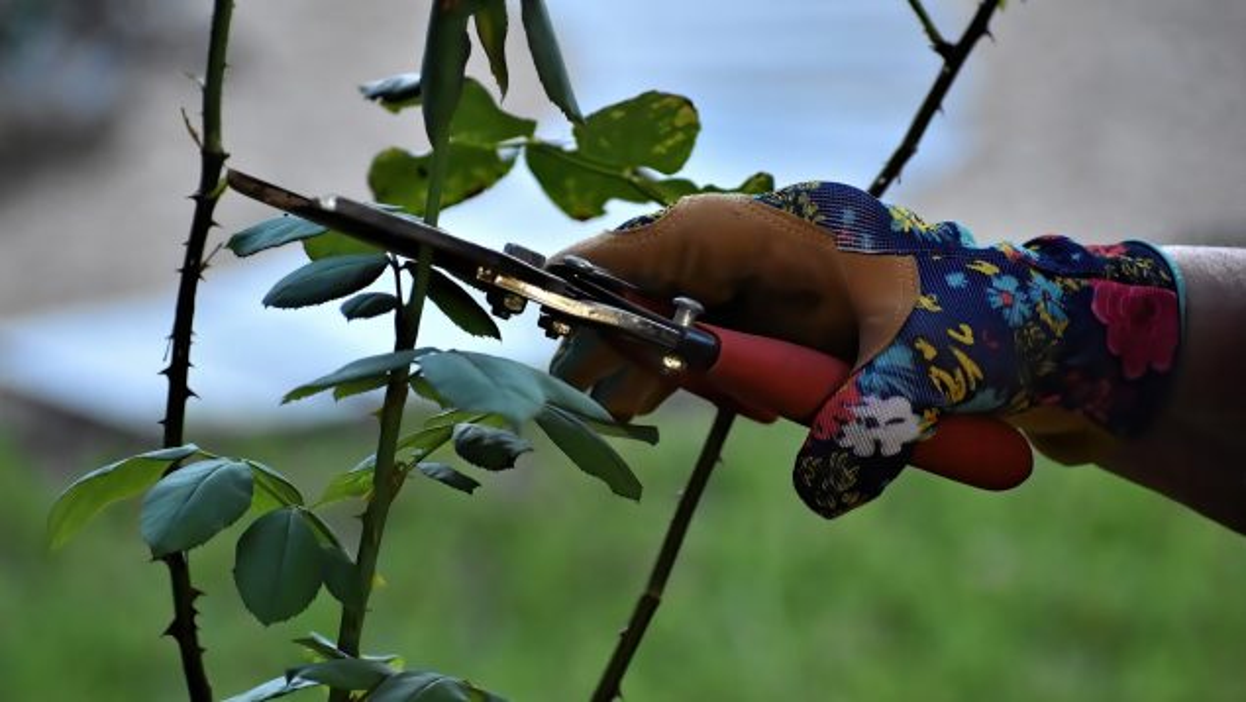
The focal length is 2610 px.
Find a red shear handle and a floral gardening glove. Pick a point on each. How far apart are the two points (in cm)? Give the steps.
Red shear handle: pixel (821, 375), depth: about 66.6 cm
Floral gardening glove: pixel (907, 318), depth: about 66.1 cm
Offset in the image plane: about 2.6 cm
Depth offset = 66.6 - 66.1 = 0.5 cm
Distance = sqrt(offset in the image plane^2 + depth offset^2) = sqrt(2.6^2 + 0.5^2) = 2.6 cm
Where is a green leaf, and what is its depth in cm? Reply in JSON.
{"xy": [108, 489], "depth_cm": 60.6}
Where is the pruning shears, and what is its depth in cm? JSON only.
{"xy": [640, 324], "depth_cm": 64.0}
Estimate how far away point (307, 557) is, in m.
0.57
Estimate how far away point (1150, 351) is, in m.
0.70
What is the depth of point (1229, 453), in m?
0.74
